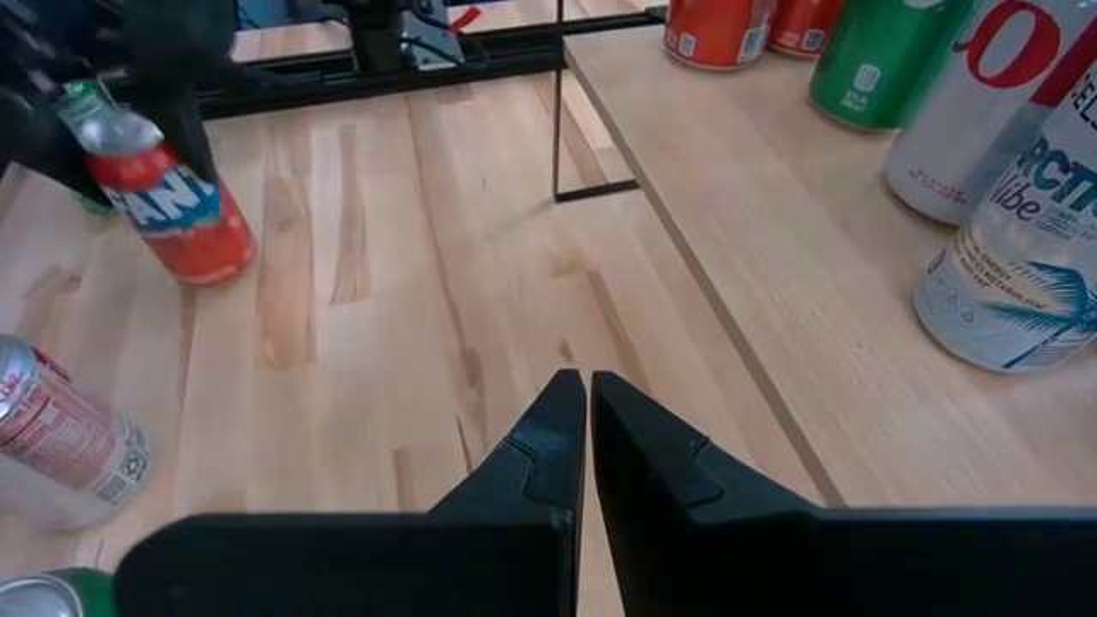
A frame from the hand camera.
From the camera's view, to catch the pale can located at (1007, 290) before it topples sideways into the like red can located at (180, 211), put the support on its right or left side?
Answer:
left
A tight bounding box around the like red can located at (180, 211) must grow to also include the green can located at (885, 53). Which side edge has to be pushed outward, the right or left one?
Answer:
right
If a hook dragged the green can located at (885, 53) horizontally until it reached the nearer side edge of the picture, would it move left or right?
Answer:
right
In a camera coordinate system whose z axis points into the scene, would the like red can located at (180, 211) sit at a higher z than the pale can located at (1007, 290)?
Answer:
yes
